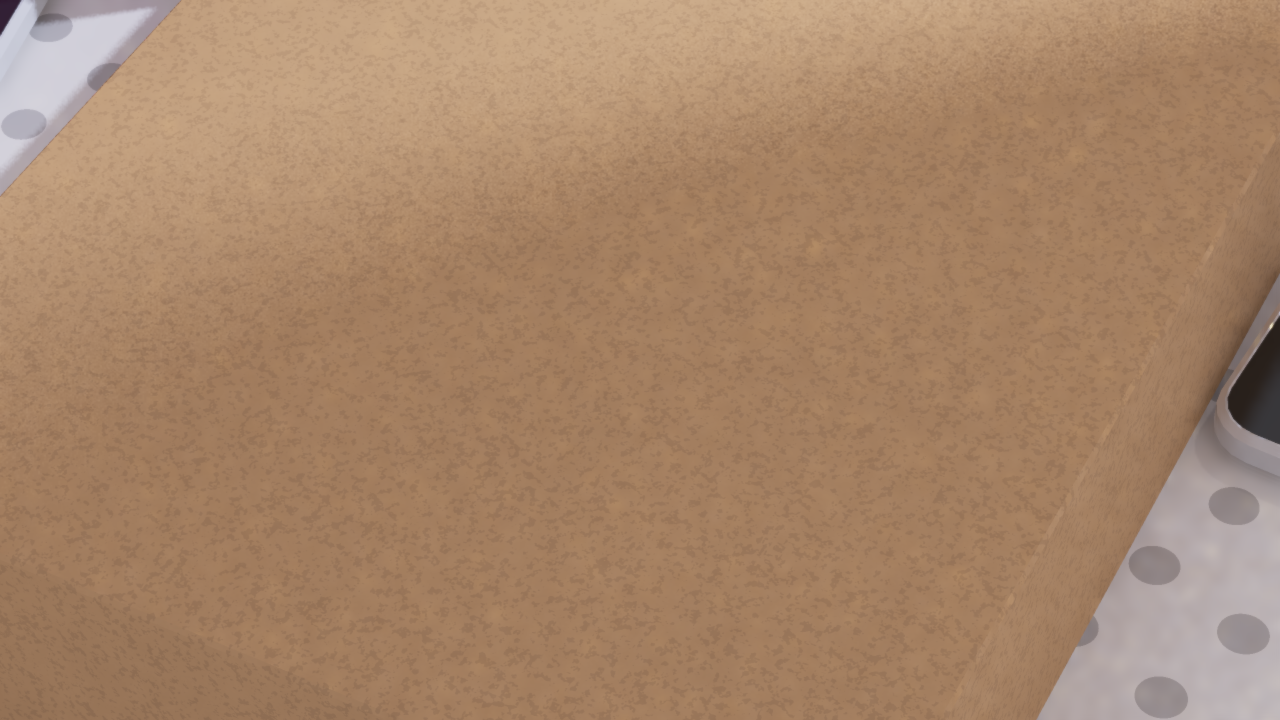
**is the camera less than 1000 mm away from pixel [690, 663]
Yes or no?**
Yes.

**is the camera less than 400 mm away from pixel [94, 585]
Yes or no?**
No.

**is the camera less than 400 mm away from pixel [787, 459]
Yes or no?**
No.

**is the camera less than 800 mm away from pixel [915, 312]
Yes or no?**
Yes.

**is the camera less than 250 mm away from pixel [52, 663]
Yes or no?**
No.

